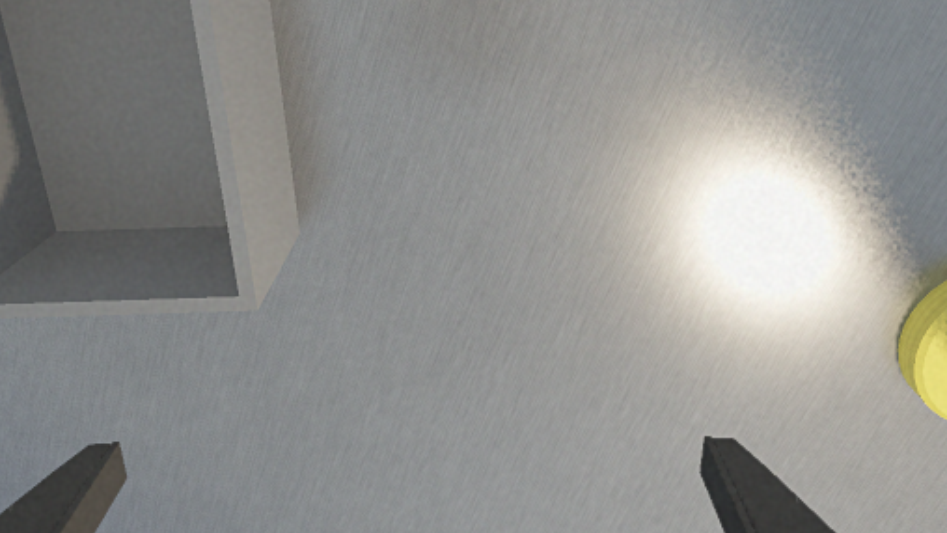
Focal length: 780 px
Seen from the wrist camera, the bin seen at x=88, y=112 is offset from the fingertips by one hundred seventy-three millimetres left.
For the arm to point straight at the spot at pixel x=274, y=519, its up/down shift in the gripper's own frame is two hundred fifty-seven millimetres down.
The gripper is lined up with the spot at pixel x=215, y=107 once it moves eighty-five millimetres left and seventeen millimetres up.
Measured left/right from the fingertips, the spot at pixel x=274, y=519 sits one hundred nine millimetres left.
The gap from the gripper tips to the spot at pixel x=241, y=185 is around two hundred one millimetres.
